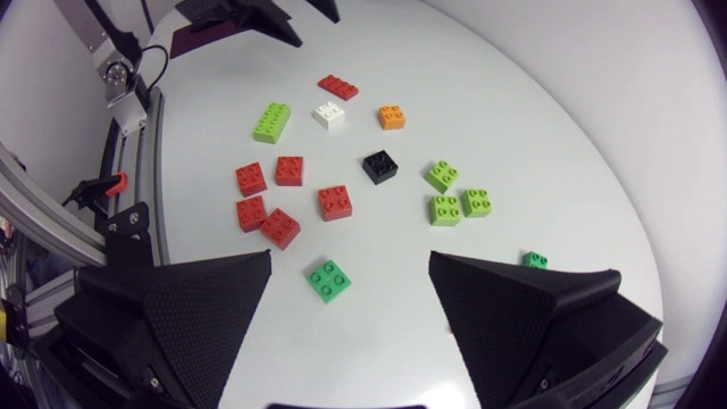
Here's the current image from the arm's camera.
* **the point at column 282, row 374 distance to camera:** 19.9 cm
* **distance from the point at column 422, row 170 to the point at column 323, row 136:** 14.3 cm
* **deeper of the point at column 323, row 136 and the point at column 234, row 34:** the point at column 234, row 34
